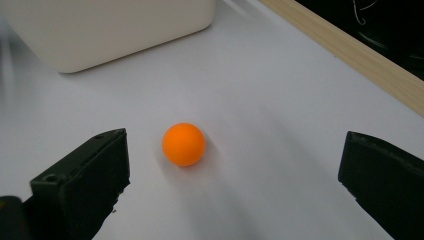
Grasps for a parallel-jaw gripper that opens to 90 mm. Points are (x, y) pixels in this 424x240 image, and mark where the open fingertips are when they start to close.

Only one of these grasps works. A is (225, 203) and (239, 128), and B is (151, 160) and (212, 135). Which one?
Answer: B

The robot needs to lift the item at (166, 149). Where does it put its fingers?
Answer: [[152, 158], [215, 144]]

